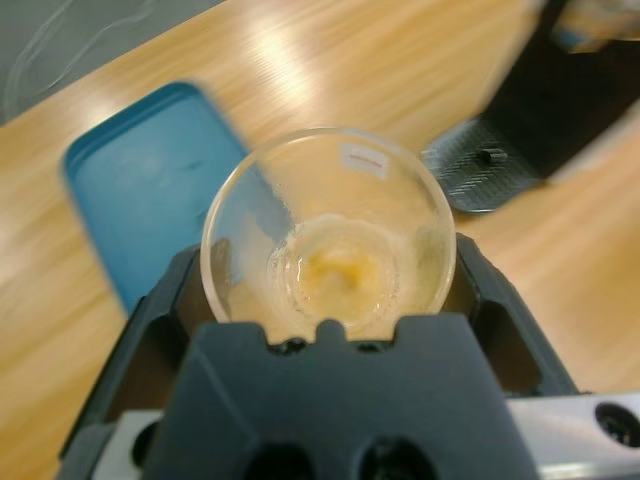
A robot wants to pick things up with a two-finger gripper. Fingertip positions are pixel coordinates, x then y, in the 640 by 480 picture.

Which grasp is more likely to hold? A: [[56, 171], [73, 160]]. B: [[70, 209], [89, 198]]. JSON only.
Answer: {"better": "B", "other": "finger_hits_object"}

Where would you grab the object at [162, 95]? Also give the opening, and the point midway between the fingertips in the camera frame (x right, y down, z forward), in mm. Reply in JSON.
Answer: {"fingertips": [[70, 138], [101, 157]], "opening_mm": 50, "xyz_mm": [-258, -120, 314]}

